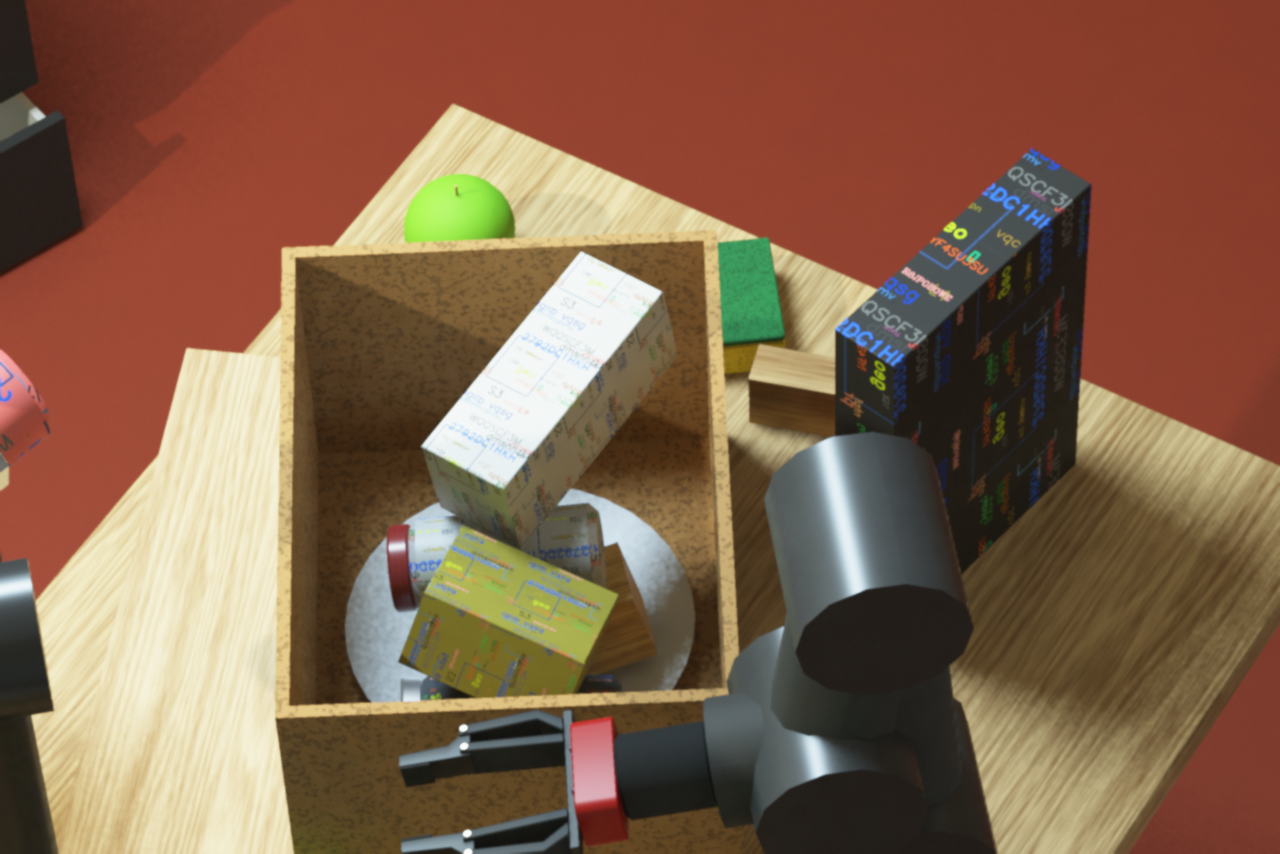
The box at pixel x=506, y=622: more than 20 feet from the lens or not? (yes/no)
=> no
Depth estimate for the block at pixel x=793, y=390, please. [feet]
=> 12.5 feet
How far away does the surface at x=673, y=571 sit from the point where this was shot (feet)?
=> 12.3 feet
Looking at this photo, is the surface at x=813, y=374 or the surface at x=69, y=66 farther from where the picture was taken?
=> the surface at x=69, y=66
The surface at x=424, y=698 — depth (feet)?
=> 11.8 feet
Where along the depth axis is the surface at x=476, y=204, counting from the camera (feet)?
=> 12.8 feet
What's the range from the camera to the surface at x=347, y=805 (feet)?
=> 11.5 feet
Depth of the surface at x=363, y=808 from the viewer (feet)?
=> 11.5 feet
